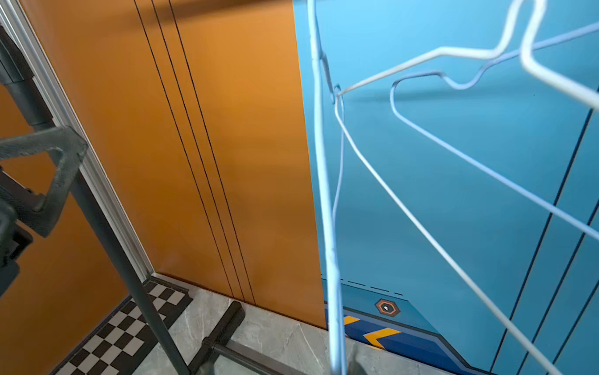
[request] Compute the depth of the surface at (204,191) in camera coordinates. (Unit: cm)
[reply] ~63.4 centimetres
[request] Tell me how far into the scene the surface at (198,82) sits, measured from the camera. (Unit: cm)
[reply] ~50.6 centimetres
[request] Is it the case that the surface at (435,28) lies farther from the camera than the surface at (124,114)? (yes/no)
[reply] No
[request] Please give distance of the surface at (198,82) from the surface at (435,28). (Unit: cm)
[reply] ~36.0 centimetres
[request] Can you measure the surface at (153,285) to the surface at (204,191) in cm?
[reply] ~37.0 centimetres
